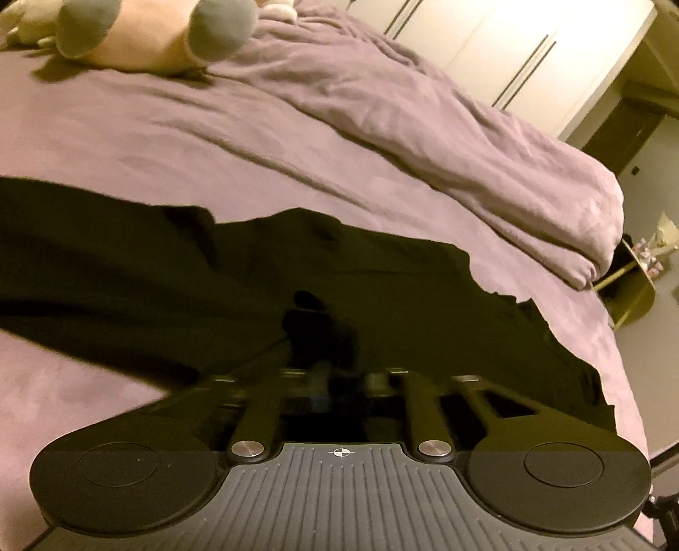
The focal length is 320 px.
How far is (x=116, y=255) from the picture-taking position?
144 mm

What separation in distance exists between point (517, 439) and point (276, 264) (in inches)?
7.08

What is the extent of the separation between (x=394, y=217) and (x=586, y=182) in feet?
1.831

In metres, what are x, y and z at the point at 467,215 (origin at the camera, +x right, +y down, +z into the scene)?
(0.203, -0.102, 0.469)

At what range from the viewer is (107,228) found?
0.154m

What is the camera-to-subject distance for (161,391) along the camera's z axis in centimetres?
12.7

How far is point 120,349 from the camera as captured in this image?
11.6 cm

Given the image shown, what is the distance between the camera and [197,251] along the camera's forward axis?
0.190 metres

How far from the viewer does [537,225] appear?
1.620 feet

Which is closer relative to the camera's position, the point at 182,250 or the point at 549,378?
the point at 182,250

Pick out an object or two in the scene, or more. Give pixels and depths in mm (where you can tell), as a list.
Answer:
- black garment [178,276]: 162 mm
- purple bed cover [127,126]: 227 mm
- plush toy [140,38]
- bunched duvet [446,140]: 478 mm

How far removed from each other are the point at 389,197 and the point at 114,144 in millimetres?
305

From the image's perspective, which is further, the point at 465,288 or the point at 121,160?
the point at 465,288

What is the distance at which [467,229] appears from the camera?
17.06 inches

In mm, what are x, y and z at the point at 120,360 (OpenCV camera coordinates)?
(-101, 37, 117)

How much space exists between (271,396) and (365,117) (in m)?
0.475

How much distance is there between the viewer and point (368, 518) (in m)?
0.043

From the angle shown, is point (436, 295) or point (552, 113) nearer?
point (436, 295)
